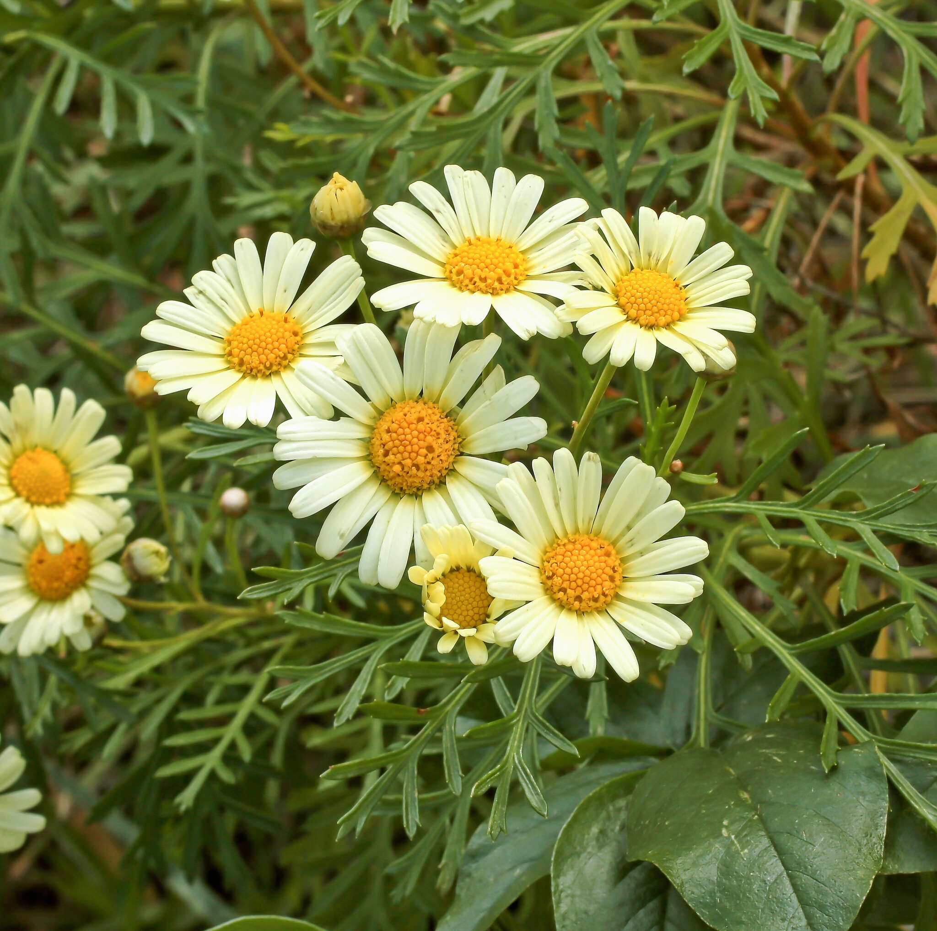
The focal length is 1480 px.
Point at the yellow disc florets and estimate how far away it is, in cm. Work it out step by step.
Pixel: (413, 446)
Endpoints: (398, 493), (428, 401)
Apparent size = √((428 − 398)² + (493 − 401)²) = 97 px
Physical size ≈ 1.8 cm
Distance = focal length × physical size / apparent size = 1480 × 1.8 / 97 = 27.5 cm
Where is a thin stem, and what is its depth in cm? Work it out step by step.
Pixel: (165, 501)
Endpoints: (146, 411), (197, 600)
Apparent size = √((197 − 146)² + (600 − 411)²) = 196 px
Physical size ≈ 4.7 cm
Distance = focal length × physical size / apparent size = 1480 × 4.7 / 196 = 35.5 cm
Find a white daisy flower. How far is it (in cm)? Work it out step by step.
Pixel: (403, 444)
Endpoints: (317, 541), (500, 341)
Apparent size = √((500 − 317)² + (541 − 341)²) = 271 px
Physical size ≈ 5.2 cm
Distance = focal length × physical size / apparent size = 1480 × 5.2 / 271 = 28.4 cm
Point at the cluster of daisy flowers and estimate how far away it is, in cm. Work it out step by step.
Pixel: (465, 403)
Endpoints: (218, 259), (705, 553)
Apparent size = √((705 − 218)² + (553 − 259)²) = 569 px
Physical size ≈ 10.8 cm
Distance = focal length × physical size / apparent size = 1480 × 10.8 / 569 = 28.1 cm
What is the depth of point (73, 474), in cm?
35.7
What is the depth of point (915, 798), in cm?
29.6
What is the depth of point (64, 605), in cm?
35.1
